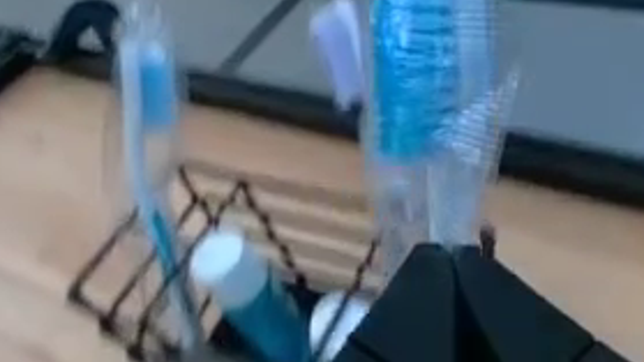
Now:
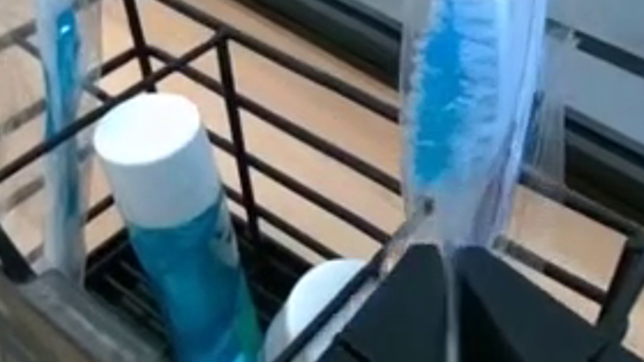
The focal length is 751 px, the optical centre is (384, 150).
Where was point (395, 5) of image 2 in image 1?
hidden
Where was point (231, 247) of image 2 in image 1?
[290, 304]
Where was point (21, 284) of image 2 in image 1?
[180, 360]
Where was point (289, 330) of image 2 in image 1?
[318, 337]
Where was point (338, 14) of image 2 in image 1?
[323, 110]
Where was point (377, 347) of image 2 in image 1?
on the gripper
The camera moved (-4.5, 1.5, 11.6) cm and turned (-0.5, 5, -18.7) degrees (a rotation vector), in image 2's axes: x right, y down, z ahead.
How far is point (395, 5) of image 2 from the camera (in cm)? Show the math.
In image 1: hidden, so can't triangulate
Depth ≈ 190.9 cm
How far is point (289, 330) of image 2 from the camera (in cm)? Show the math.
In image 1: (318, 337)
Lens distortion: small
Corrected for the turn = (318, 337) rotated by (0.5, -5, 18.7) degrees = (196, 291)
Shift in x = 196 − 289 = -93 px
Pixels from centre = 196 − 384 = -188 px
Depth = (focal length × move right − pixels from centre × move ahead) / shift = (751 × (-4.5) − (-188) × 11.6) / (-93) = (-3379.5 − (-2180.8)) / (-93) = -1198.7 / (-93) = 12.9 cm
